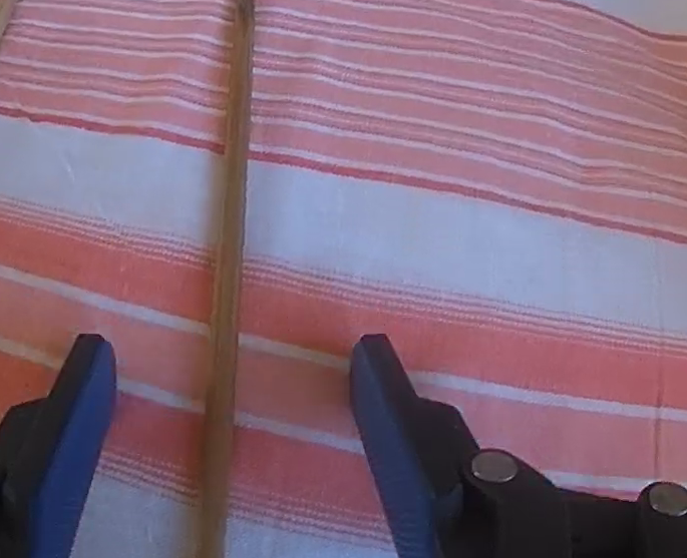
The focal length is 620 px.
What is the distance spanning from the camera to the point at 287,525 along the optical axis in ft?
0.382

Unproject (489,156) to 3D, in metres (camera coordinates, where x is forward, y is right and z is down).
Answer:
(0.155, 0.039, -0.030)

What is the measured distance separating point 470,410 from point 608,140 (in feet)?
0.283

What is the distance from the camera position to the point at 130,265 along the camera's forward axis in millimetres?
136

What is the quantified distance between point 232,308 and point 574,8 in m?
0.147

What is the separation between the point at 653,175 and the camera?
0.513ft

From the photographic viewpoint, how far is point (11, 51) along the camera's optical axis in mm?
159

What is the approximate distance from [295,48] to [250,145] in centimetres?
3.6

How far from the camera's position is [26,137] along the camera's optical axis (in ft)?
0.483

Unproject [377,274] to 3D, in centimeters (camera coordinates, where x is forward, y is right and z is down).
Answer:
(14.0, 0.8, -0.1)

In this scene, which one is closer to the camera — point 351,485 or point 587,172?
point 351,485

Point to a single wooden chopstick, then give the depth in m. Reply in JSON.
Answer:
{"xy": [229, 252], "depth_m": 0.139}

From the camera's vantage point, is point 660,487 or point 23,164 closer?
point 660,487

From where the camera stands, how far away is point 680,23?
182mm

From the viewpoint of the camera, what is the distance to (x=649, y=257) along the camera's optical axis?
14.6 centimetres

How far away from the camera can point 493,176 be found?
0.501 ft

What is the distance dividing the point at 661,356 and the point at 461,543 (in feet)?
0.281

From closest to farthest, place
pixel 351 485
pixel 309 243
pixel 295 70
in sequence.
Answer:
pixel 351 485 → pixel 309 243 → pixel 295 70
